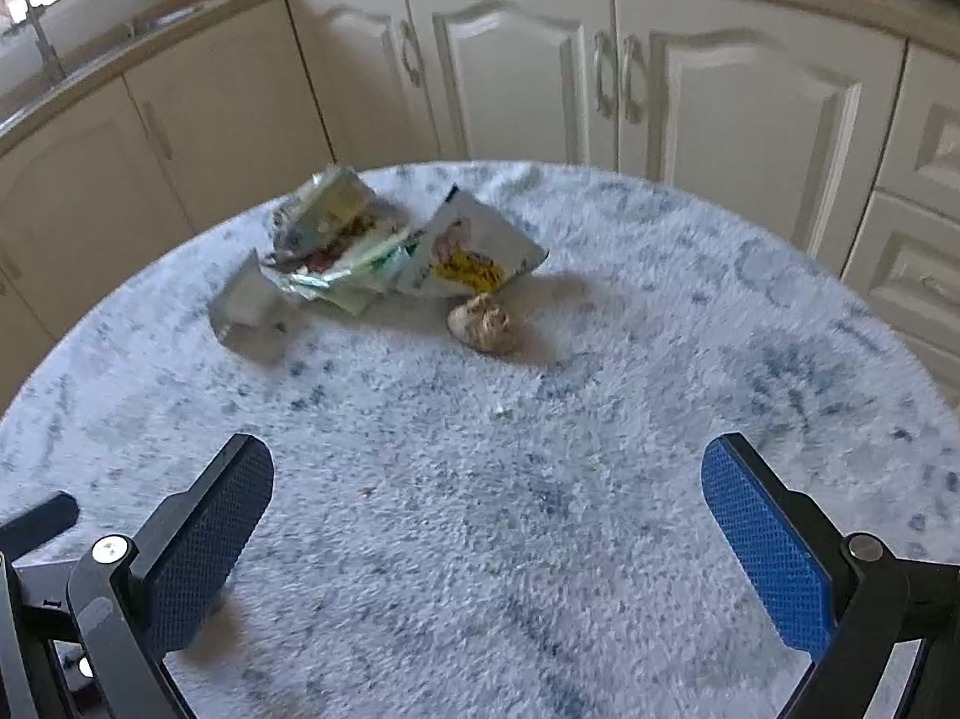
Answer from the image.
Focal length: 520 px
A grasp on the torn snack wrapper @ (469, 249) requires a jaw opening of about 47 millimeters.
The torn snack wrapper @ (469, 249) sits 250 millimeters from the camera.
